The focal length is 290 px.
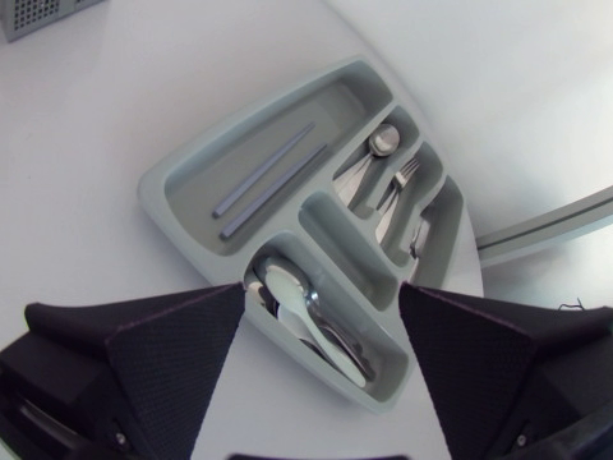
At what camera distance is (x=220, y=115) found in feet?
0.844

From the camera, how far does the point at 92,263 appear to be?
0.159 meters

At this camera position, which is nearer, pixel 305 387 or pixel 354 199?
pixel 305 387

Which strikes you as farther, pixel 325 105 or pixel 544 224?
pixel 544 224

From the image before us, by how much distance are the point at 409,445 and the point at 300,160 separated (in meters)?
0.368

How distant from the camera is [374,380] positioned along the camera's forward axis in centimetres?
26.3

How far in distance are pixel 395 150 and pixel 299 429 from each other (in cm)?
36.5

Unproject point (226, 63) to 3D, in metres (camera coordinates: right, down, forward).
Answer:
(-0.093, -0.186, 0.280)

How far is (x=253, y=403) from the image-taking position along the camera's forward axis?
196mm

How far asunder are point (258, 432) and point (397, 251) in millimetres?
230

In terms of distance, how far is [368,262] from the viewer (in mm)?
272

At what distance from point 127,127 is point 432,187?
0.374 meters

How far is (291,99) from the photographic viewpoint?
28.1 cm

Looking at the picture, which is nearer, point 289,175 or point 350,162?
point 289,175

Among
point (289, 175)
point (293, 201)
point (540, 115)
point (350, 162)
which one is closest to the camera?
point (293, 201)

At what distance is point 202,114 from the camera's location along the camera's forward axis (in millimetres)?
245

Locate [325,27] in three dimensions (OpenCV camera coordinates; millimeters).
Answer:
(29, -376, 446)

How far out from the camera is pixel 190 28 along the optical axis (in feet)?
0.856

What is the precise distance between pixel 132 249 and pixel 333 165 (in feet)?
0.603

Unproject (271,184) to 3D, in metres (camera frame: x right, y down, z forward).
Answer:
(-0.033, -0.042, 0.269)

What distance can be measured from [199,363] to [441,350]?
0.070m

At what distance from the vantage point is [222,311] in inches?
3.52

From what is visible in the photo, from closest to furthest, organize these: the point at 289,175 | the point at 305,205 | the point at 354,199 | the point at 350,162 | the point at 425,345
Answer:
the point at 425,345 < the point at 305,205 < the point at 289,175 < the point at 354,199 < the point at 350,162
